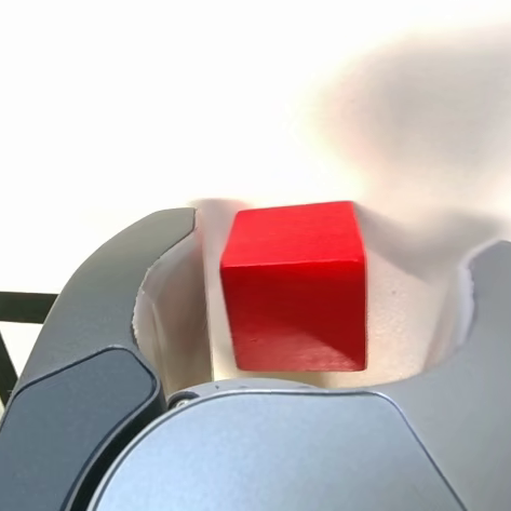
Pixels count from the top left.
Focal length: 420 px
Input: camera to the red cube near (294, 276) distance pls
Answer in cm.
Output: 11.5 cm
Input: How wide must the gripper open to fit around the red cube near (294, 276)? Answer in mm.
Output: 39 mm
